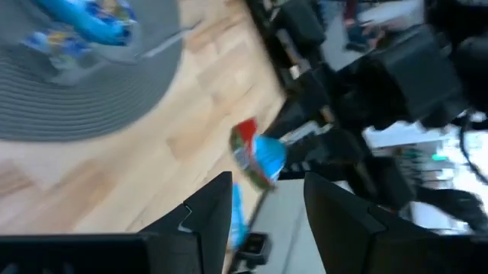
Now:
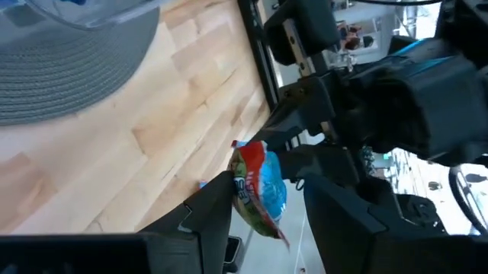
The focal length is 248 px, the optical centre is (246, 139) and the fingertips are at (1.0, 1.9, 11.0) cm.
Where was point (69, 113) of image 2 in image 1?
[115, 130]
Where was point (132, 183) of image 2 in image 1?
[168, 185]
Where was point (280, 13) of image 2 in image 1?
[272, 25]
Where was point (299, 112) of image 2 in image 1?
[299, 103]
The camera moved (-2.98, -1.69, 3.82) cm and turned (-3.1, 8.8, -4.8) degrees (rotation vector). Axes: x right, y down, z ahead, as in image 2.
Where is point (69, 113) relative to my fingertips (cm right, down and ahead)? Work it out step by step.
In image 1: (115, 130)
Lens distortion: small
With the camera's turn undone = (115, 130) rotated by (3.1, -8.8, 4.8) degrees = (63, 101)
Shift in y = 101 − 113 = -12 px
Pixels from centre = 101 − 139 = -38 px
Depth = (focal length × move down − pixels from centre × move ahead) ÷ shift = (248 × (-1.69) − (-38) × 3.82) ÷ (-12) = (-419.12 − (-145.16)) ÷ (-12) = -273.96 ÷ (-12) = 22.8 cm
Right of the camera ≈ -16.5 cm
Down from the camera ≈ -2.4 cm
Offset = (right, down, depth) − fingertips = (-16.5, -2.4, 22.8) − (1.0, 1.9, 11.0) = (-17.5, -4.3, 11.8) cm
Between the fingers? no
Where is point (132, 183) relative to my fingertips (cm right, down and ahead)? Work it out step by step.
In image 1: (168, 185)
Lens distortion: small
With the camera's turn undone = (168, 185) rotated by (3.1, -8.8, 4.8) degrees = (121, 165)
Shift in y = 165 − 183 = -18 px
Pixels from centre = 165 − 139 = 26 px
Depth = (focal length × move down − pixels from centre × move ahead) ÷ shift = (248 × (-1.69) − 26 × 3.82) ÷ (-18) = (-419.12 − 99.32) ÷ (-18) = -518.44 ÷ (-18) = 28.8 cm
Right of the camera = (x − centre x) × depth ÷ focal length = (132 − 246) × 28.8 ÷ 248 = -13.2 cm
Down from the camera = (y − centre y) × depth ÷ focal length = (183 − 139) × 28.8 ÷ 248 = 5.1 cm
Offset = (right, down, depth) − fingertips = (-13.2, 5.1, 28.8) − (1.0, 1.9, 11.0) = (-14.2, 3.2, 17.8) cm
Between the fingers? no
